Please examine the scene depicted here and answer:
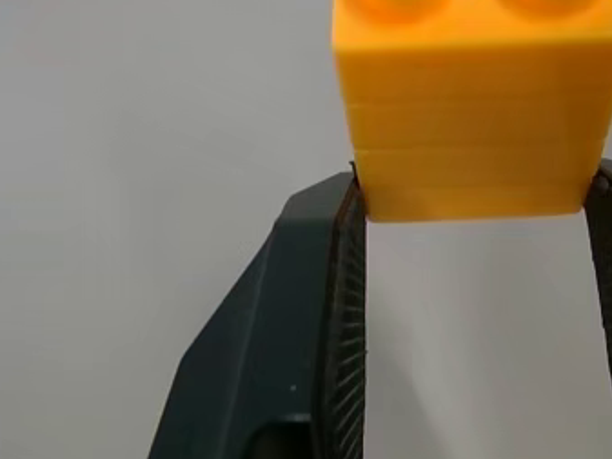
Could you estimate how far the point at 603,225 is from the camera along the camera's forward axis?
0.090m

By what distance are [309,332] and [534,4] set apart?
42mm

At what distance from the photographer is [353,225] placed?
8.9 centimetres

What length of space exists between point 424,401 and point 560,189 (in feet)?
0.238

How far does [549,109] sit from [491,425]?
0.082m

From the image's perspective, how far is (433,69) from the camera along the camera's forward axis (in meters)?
0.078

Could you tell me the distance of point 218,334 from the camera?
0.072 metres

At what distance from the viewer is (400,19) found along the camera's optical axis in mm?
77

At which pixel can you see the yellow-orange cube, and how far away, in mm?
(482,20), 75 mm

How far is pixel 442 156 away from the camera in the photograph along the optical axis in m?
0.091

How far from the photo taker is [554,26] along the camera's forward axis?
7.3cm

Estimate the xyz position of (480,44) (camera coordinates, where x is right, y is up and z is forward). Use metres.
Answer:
(0.019, 0.020, 0.074)

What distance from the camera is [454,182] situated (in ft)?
0.311

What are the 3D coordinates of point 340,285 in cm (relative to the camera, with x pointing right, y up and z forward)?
(0.4, -0.6, 7.7)
